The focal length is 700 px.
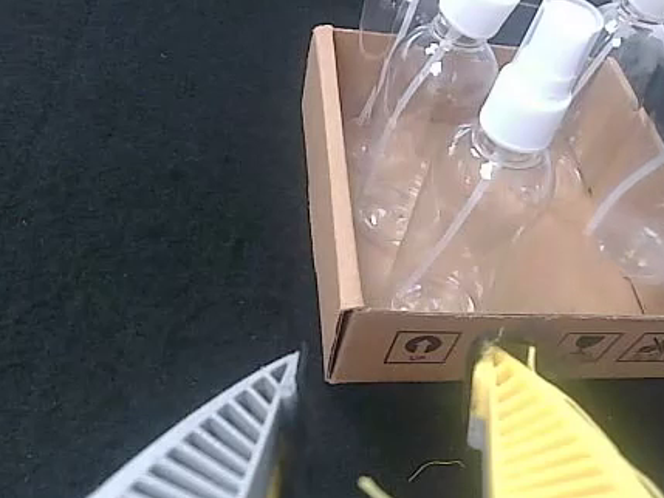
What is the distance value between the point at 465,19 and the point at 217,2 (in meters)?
0.218

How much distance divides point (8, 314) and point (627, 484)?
0.789ft

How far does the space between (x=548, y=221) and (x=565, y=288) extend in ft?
0.135

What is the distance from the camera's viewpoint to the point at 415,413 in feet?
0.880

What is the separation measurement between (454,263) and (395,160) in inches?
2.58

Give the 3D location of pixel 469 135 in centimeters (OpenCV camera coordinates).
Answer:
(4.4, -3.6, 22.1)

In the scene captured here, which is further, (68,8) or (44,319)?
(68,8)

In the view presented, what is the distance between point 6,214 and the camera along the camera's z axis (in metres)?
0.299

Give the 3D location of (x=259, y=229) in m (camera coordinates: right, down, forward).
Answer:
(-0.032, -0.009, 0.313)

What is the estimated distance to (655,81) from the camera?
0.213 m

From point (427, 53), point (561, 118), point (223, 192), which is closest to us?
point (561, 118)

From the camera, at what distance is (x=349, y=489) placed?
9.76 inches

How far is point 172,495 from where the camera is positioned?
92 mm

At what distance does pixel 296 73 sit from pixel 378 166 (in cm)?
9.1

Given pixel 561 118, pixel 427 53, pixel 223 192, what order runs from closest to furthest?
pixel 561 118
pixel 427 53
pixel 223 192

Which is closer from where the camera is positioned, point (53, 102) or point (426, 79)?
point (426, 79)

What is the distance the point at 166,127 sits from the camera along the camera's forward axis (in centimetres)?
34.3

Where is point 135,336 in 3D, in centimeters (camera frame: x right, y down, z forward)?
(-7.4, 3.3, 27.3)

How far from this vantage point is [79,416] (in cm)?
25.2

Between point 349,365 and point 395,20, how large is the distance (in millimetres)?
142

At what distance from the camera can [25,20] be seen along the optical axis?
0.373 meters

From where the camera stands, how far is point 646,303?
308 millimetres
